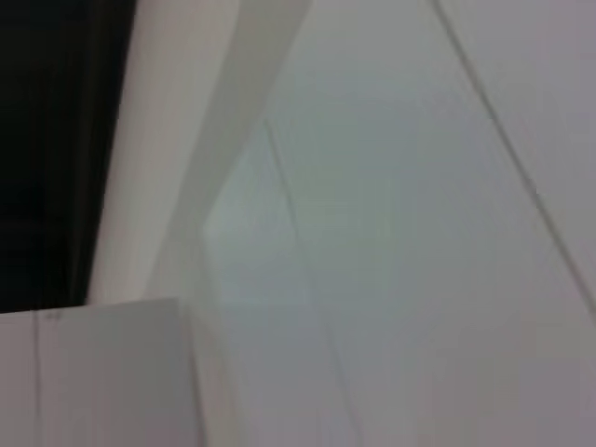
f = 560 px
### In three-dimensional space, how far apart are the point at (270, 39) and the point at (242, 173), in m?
0.23

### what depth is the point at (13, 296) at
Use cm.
383

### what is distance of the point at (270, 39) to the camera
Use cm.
88

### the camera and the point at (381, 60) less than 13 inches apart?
No

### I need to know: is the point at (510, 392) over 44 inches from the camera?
No

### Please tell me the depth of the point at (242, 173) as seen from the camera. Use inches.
38

